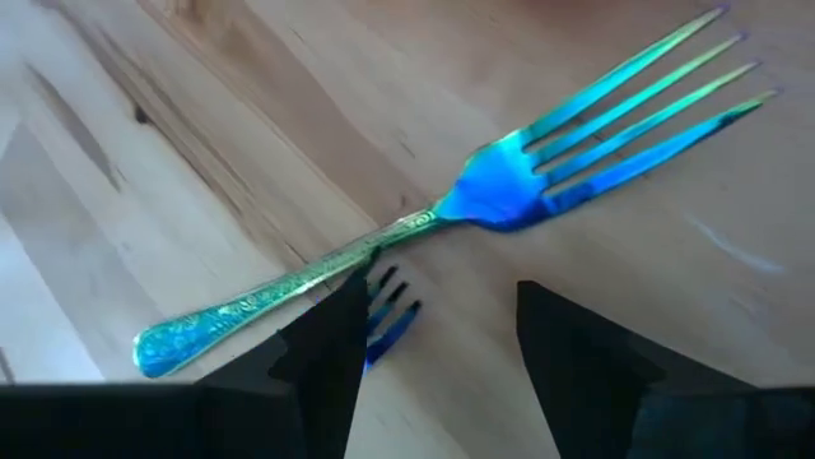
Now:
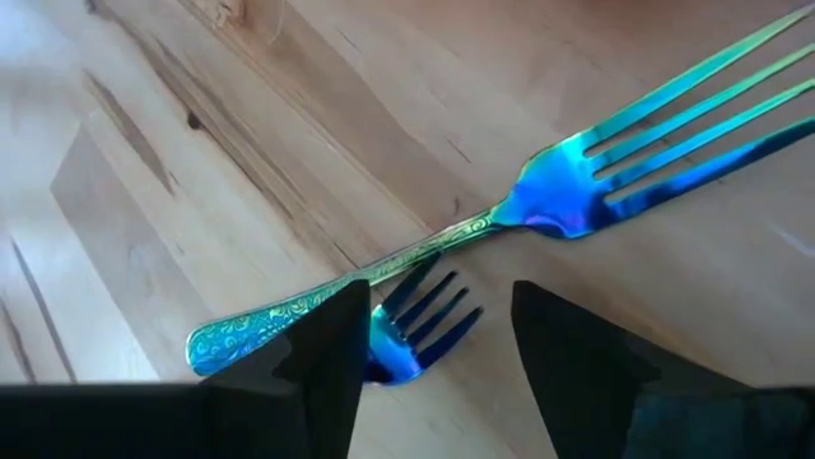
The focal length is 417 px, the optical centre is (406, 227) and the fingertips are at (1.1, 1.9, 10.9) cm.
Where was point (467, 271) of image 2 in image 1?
[412, 264]
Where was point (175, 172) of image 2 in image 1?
[121, 168]
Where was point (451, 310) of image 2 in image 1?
[393, 305]
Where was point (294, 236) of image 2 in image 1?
[244, 233]
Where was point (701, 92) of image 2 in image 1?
[628, 88]
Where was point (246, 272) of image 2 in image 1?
[195, 270]
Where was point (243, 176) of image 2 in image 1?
[193, 172]
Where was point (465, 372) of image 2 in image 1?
[410, 367]
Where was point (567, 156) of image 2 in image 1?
[506, 152]
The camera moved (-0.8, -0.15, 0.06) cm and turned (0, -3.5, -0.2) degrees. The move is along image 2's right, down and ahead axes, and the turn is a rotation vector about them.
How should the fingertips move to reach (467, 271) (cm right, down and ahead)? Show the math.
Match in image 1: (412, 264)
Lens distortion: small
Without the rotation = (412, 264) rotated by (0, 3.5, 0.2) degrees = (437, 264)
Disparity in x = 437 - 467 = -30 px
Pixels from centre = 437 - 406 = 31 px
Depth = (focal length * move right - pixels from centre * move ahead) / disparity = (417 * (-0.8) - 31 * 0.06) / (-30) = (-333.6 - 1.86) / (-30) = -335.46 / (-30) = 11.2 cm
Right of the camera = (x - centre x) * depth / focal length = (467 - 406) * 11.2 / 417 = 1.6 cm
Down from the camera = (y - centre y) * depth / focal length = (271 - 227) * 11.2 / 417 = 1.2 cm
From the fingertips = (right, down, depth) - fingertips = (1.6, 1.2, 11.2) - (1.1, 1.9, 10.9) = (0.5, -0.7, 0.3) cm
Would the fingertips close on that exact spot? maybe
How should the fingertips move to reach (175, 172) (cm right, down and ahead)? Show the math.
Match in image 1: (121, 168)
Lens distortion: small
Without the rotation = (121, 168) rotated by (0, 3.5, 0.2) degrees = (157, 169)
Disparity in x = 157 - 175 = -18 px
Pixels from centre = 157 - 406 = -249 px
Depth = (focal length * move right - pixels from centre * move ahead) / disparity = (417 * (-0.8) - (-249) * 0.06) / (-18) = (-333.6 - (-14.94)) / (-18) = -318.66 / (-18) = 17.7 cm
Right of the camera = (x - centre x) * depth / focal length = (175 - 406) * 17.7 / 417 = -9.8 cm
Down from the camera = (y - centre y) * depth / focal length = (172 - 227) * 17.7 / 417 = -2.3 cm
From the fingertips = (right, down, depth) - fingertips = (-9.8, -2.3, 17.7) - (1.1, 1.9, 10.9) = (-10.9, -4.2, 6.8) cm
Would the fingertips close on that exact spot? no
